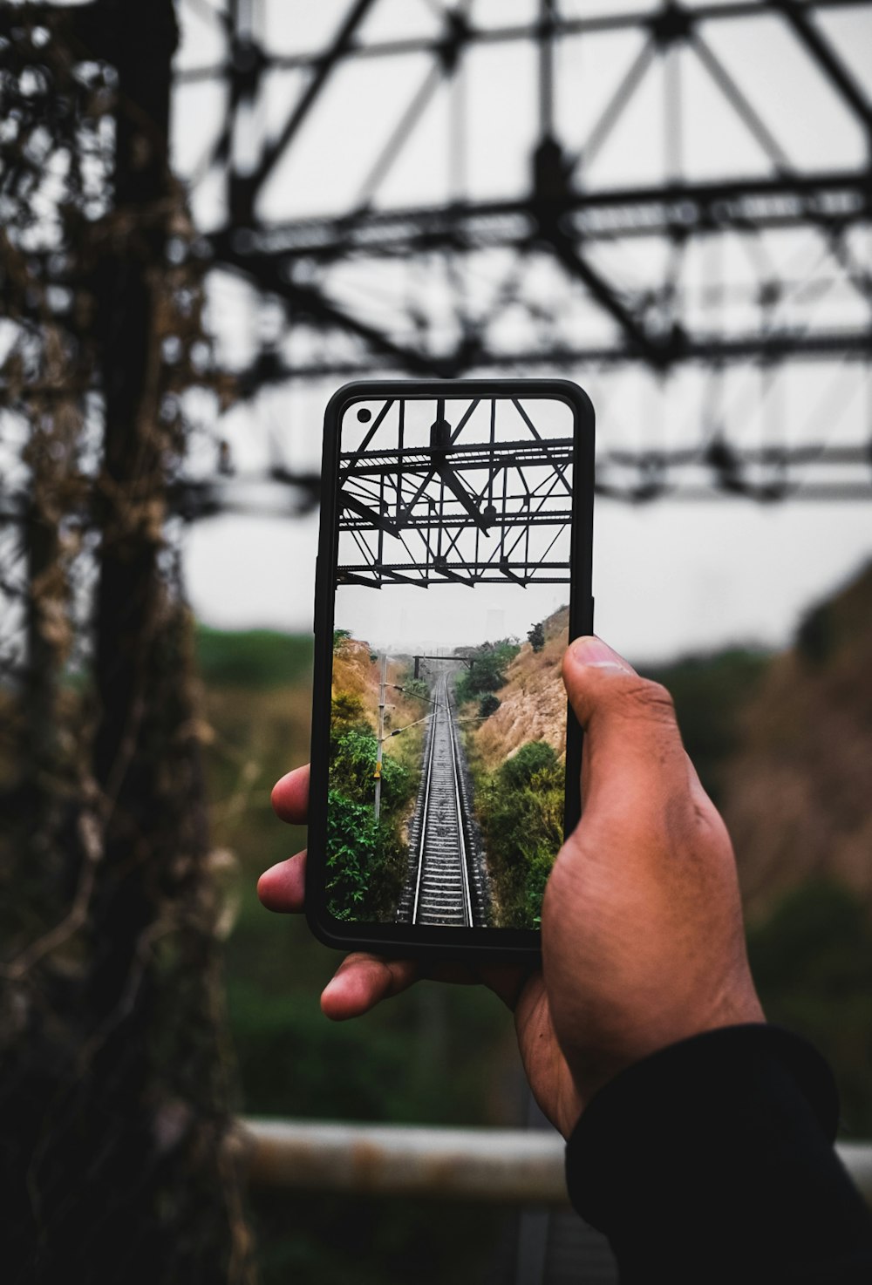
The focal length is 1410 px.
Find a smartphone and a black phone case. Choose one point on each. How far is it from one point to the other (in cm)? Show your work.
Smartphone: at (446, 662), depth ~ 38.6 cm
Black phone case: at (322, 667), depth ~ 40.7 cm
Difference across the image ~ 3.6 cm
Depth difference = 40.7 - 38.6 = 2.1 cm
Straight-line distance = sqrt(difference across the image**2 + depth difference**2) = sqrt(3.6**2 + 2.1**2) = 4.2 cm
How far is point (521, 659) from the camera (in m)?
0.394
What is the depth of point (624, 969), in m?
0.360
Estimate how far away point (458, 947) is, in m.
0.396
